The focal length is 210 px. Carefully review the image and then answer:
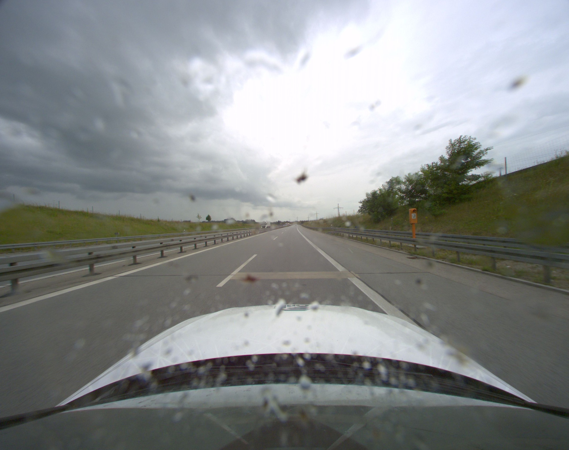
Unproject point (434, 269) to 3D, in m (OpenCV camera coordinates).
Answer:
(4.80, 1.49, 7.00)

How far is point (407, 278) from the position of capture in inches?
233

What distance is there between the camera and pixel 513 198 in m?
11.9

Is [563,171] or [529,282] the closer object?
[529,282]

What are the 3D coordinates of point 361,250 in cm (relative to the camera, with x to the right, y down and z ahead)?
(425, 153, 1249)

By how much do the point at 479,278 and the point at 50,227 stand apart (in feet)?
116

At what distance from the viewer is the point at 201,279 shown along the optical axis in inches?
240

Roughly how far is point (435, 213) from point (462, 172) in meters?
4.28

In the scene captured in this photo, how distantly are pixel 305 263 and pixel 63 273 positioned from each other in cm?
953

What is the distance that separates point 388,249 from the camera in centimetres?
1251

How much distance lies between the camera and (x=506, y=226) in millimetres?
9842

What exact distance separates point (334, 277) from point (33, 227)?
31146 millimetres

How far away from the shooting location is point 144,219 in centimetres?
3990

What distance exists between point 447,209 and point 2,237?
35.9 m

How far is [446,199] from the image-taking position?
18136 mm

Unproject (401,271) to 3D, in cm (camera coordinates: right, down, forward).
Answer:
(361, 150, 682)

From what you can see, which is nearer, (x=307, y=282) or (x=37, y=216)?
(x=307, y=282)

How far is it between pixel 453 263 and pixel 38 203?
4275 cm

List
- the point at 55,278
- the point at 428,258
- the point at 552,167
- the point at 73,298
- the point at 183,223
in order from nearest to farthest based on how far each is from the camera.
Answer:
the point at 73,298 < the point at 55,278 < the point at 428,258 < the point at 552,167 < the point at 183,223

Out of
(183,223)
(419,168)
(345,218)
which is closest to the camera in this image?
(419,168)

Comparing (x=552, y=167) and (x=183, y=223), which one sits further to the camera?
(x=183, y=223)

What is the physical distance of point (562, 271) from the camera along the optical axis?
5624 millimetres

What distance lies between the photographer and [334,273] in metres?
6.63
